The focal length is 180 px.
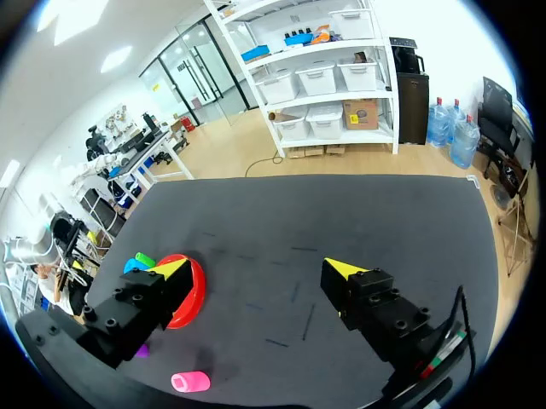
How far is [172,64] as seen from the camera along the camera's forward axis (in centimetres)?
310.6

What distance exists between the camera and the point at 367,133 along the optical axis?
1.250m

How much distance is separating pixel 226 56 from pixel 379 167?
3.574 m

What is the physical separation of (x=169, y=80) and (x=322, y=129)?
4400 millimetres

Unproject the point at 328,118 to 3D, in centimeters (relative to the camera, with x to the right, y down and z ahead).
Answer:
(50.7, -61.3, 121.6)

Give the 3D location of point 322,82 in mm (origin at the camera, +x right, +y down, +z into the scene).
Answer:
(421, -827, 1031)

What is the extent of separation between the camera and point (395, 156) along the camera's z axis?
4.078ft

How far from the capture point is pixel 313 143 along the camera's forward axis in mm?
1457

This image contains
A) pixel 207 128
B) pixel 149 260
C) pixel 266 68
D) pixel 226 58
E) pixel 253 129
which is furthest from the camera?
pixel 207 128

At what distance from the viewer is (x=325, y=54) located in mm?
1095

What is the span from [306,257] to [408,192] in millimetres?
234

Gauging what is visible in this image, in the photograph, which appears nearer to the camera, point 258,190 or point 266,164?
point 258,190

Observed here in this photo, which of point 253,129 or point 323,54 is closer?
point 323,54

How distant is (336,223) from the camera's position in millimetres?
295

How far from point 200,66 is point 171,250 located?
4.259 m

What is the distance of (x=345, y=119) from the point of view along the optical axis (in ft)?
4.168

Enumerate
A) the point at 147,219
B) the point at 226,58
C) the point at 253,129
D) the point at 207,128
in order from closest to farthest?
the point at 147,219
the point at 253,129
the point at 226,58
the point at 207,128

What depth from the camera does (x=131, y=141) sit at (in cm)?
157.3

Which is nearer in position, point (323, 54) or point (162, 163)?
point (323, 54)

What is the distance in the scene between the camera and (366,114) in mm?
1132

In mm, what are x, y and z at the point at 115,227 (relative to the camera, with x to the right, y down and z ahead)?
(-1790, 344, 1642)

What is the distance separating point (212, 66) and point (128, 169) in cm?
314.4

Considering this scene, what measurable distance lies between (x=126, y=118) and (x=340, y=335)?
167.12 inches
